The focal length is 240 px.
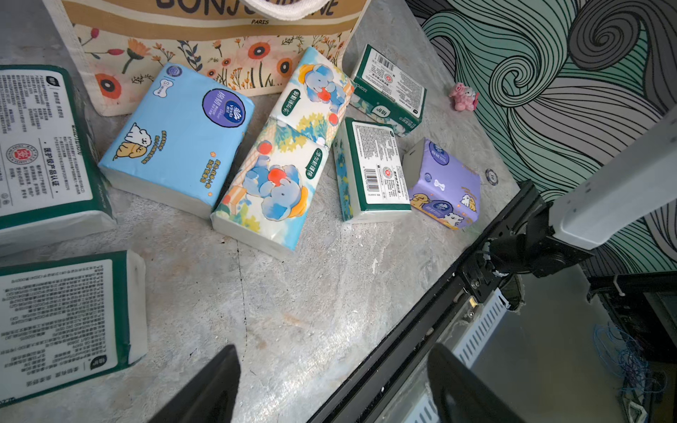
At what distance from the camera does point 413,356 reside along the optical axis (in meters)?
0.350

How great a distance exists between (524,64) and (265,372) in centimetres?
80.3

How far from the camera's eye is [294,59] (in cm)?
35.2

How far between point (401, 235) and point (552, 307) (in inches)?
16.03

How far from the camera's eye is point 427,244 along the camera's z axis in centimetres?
42.3

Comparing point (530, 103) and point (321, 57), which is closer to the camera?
point (321, 57)

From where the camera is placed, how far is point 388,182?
0.344 metres

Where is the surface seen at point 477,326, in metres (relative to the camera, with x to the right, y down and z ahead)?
(0.249, 0.179, 0.409)

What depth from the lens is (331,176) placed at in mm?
378

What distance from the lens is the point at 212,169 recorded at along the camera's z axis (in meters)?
0.250

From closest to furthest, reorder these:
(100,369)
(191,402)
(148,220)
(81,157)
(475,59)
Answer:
(191,402) → (100,369) → (81,157) → (148,220) → (475,59)

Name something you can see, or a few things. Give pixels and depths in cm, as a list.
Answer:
- purple pack (444,183): 39.4 cm
- small pink toy (464,95): 56.5 cm
- light blue pack (179,135): 24.5 cm

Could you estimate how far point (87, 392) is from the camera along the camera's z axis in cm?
20.7

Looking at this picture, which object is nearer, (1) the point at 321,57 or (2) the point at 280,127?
(2) the point at 280,127

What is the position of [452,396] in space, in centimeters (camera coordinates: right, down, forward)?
(3.9, 5.5, 7.7)

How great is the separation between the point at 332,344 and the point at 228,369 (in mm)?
251

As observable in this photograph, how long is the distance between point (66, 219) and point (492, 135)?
85.7 cm

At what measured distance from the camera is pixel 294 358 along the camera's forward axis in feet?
0.930
